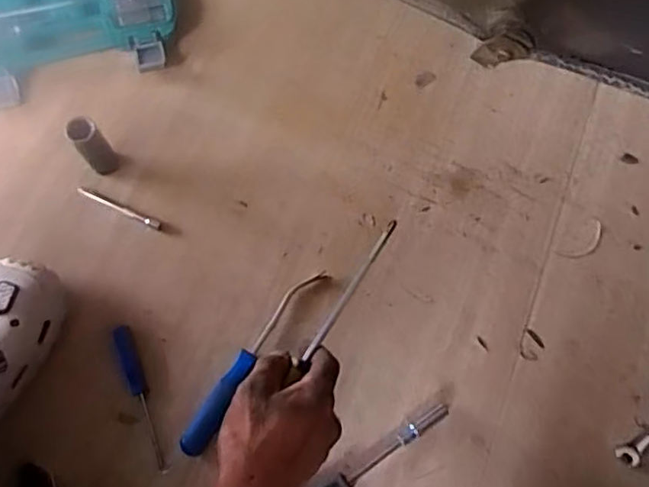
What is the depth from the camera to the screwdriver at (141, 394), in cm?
54.1
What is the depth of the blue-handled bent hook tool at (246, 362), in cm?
55.7
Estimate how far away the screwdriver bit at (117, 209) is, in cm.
62.4
